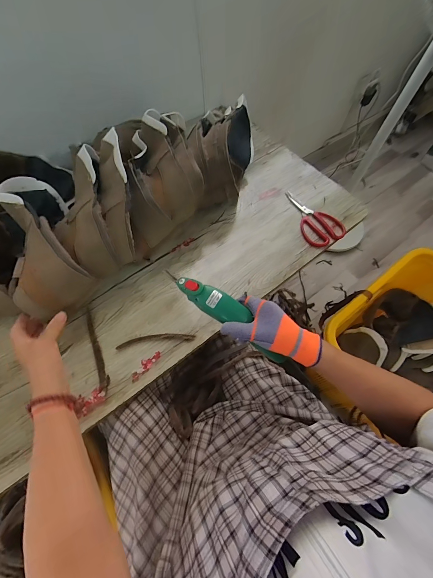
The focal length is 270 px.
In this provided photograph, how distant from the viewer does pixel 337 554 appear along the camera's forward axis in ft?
0.642

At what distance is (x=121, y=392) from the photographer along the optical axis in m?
0.476

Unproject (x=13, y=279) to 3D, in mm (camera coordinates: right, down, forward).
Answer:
(-342, -16, 462)

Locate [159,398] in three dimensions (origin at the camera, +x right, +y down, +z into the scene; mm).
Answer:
(-109, 211, 527)

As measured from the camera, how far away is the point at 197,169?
0.553 m

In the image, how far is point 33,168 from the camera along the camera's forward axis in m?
0.682

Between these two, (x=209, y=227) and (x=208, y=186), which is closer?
(x=208, y=186)

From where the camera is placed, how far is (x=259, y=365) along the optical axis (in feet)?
1.847

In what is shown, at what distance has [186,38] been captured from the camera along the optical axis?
0.704 metres

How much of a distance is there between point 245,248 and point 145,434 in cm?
43.9

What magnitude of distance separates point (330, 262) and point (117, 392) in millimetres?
1116

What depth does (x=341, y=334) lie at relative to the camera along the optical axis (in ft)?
3.281

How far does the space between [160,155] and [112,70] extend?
33.5 cm

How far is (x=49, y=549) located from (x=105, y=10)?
948 mm

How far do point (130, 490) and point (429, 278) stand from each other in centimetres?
102.1

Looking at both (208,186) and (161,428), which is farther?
(208,186)

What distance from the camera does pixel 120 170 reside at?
45.7 centimetres

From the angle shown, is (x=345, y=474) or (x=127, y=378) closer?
(x=345, y=474)

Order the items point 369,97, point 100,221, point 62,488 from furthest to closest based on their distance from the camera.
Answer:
point 369,97 → point 100,221 → point 62,488

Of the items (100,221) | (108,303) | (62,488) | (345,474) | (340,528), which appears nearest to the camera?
(340,528)

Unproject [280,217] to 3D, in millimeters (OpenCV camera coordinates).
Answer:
(165, -184, 706)

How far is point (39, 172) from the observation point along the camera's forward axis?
2.277 feet

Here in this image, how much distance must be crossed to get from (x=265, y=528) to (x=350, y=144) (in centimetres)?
184.8
